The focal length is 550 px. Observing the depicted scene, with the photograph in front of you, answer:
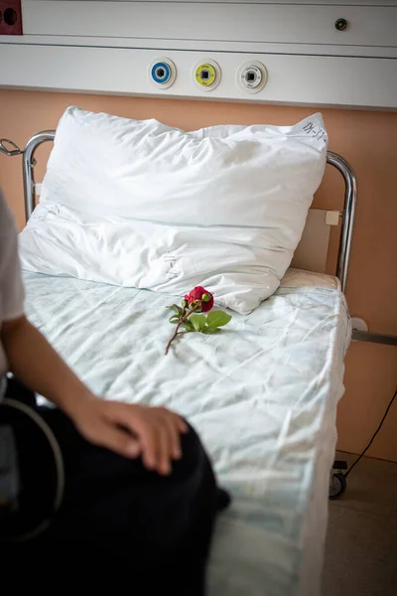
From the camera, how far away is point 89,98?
1841 mm

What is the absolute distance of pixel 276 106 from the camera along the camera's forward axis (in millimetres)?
1671

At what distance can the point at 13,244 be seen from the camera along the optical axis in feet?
2.16

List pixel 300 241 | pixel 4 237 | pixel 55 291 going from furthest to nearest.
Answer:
1. pixel 300 241
2. pixel 55 291
3. pixel 4 237

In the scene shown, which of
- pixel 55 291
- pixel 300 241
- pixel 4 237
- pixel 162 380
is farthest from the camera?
pixel 300 241

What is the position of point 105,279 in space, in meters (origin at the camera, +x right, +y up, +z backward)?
(-0.25, 0.05, -1.48)

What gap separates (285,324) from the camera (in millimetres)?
1237

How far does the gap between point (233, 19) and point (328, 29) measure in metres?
0.27

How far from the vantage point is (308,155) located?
1432 millimetres

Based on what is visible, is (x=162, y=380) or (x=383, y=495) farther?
(x=383, y=495)

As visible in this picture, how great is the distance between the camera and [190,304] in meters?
1.26

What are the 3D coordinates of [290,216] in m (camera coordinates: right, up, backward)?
(0.24, 0.22, -1.44)

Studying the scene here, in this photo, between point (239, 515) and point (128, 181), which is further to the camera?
point (128, 181)

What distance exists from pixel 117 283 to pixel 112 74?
0.72 meters

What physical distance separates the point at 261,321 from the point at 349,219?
487mm

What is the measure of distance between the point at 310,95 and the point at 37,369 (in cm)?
123

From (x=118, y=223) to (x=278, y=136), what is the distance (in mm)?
503

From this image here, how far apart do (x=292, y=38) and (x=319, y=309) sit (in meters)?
0.80

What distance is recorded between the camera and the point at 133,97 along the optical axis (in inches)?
70.9

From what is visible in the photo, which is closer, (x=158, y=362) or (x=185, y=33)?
(x=158, y=362)

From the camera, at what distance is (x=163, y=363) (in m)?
1.06

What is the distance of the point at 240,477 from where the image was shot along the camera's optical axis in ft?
2.39

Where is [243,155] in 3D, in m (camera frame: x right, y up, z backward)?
(0.12, 0.37, -1.42)
